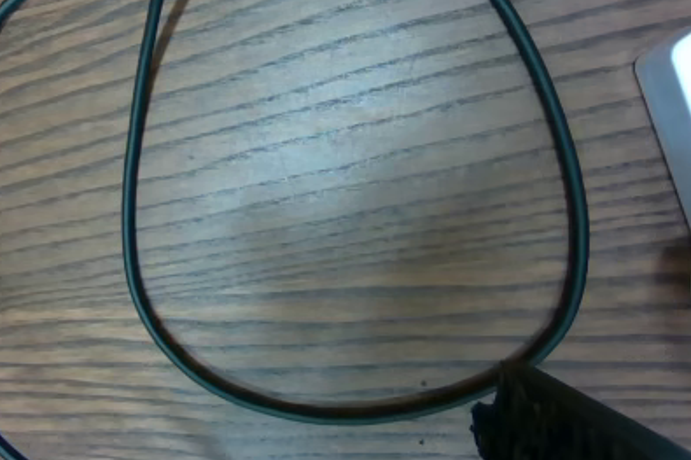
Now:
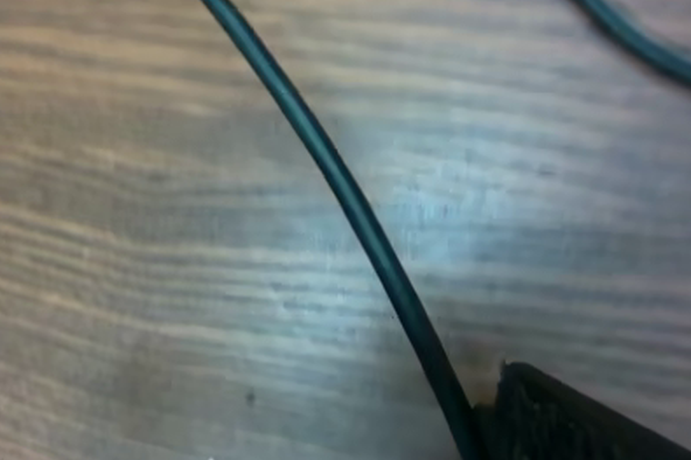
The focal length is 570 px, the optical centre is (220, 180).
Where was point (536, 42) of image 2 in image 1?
[156, 374]
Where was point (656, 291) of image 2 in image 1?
out of view
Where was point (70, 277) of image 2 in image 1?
out of view
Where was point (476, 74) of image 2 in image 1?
[132, 397]
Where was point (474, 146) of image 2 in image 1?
[141, 441]
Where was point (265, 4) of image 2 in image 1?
[5, 362]
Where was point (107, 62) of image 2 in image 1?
out of view
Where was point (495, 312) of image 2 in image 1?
out of view
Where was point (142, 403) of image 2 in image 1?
out of view
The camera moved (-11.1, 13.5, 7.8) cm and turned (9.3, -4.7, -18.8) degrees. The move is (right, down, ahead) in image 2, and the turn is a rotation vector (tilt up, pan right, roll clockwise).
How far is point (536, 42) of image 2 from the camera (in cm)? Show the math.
Match in image 1: (156, 374)
Lens distortion: small
Corrected for the turn = (156, 374) rotated by (-9.3, 4.7, 18.8) degrees = (122, 454)
Shift in x = 122 - 536 = -414 px
Pixels from centre = 122 - 220 = -98 px
Depth = (focal length * move right - pixels from centre * move ahead) / shift = (570 * (-11.1) - (-98) * 7.8) / (-414) = (-6327 - (-764.4)) / (-414) = -5562.6 / (-414) = 13.4 cm
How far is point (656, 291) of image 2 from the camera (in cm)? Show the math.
Match in image 1: out of view, so can't triangulate
Depth by eye ≈ 11.6 cm
